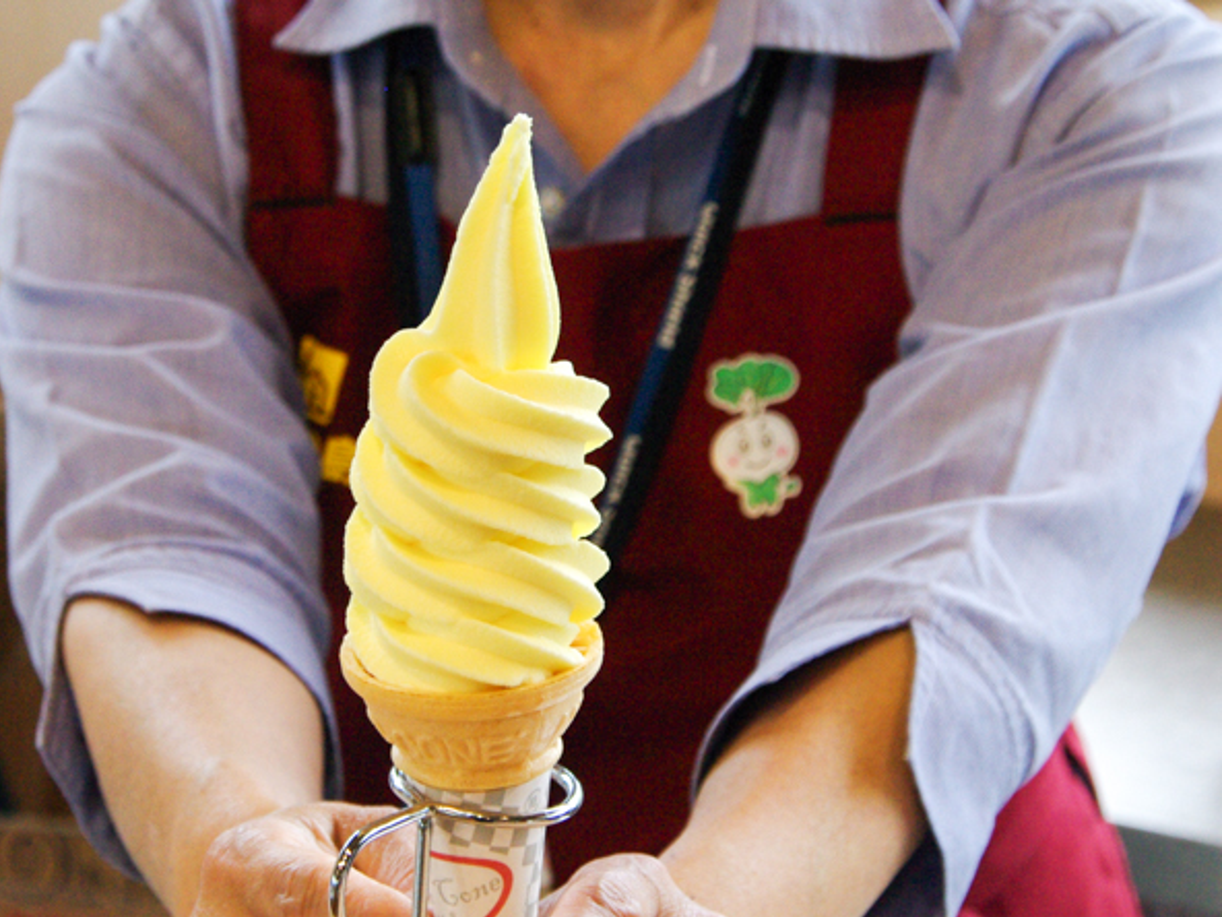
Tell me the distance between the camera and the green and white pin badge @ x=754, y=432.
That's 29.3 inches.
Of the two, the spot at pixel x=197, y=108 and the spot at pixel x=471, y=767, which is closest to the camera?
The spot at pixel x=471, y=767 sits closer.
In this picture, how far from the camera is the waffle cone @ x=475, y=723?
About 19.8 inches from the camera.
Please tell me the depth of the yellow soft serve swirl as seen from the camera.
I'd say 19.8 inches.
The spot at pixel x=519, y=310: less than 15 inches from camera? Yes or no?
No
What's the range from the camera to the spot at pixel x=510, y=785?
20.2 inches from the camera.
